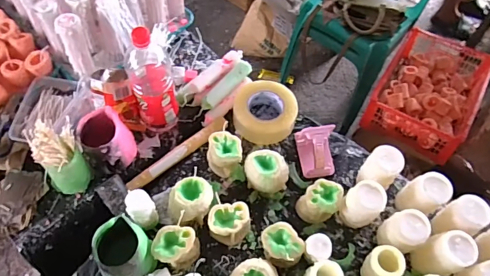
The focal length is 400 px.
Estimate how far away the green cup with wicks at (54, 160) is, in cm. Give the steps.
Edge pixels: (38, 118), (78, 193)
Real size ~ 15.4 cm
Apparent size = sqrt((78 - 38)**2 + (193 - 118)**2) = 85 px
Depth = focal length * real size / apparent size = 400 * 15.4 / 85 = 72.5 cm
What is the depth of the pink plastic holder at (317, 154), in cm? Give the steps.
Edge pixels: (313, 126), (313, 178)
Real size ~ 10.2 cm
Apparent size = 178 - 126 = 52 px
Depth = focal length * real size / apparent size = 400 * 10.2 / 52 = 78.5 cm
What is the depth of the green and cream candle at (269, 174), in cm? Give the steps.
Edge pixels: (244, 170), (289, 170)
Real size ~ 8.6 cm
Apparent size = 289 - 244 = 45 px
Depth = focal length * real size / apparent size = 400 * 8.6 / 45 = 76.4 cm
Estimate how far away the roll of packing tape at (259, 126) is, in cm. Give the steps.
Edge pixels: (232, 112), (298, 112)
Real size ~ 14.0 cm
Apparent size = 298 - 232 = 66 px
Depth = focal length * real size / apparent size = 400 * 14.0 / 66 = 84.8 cm
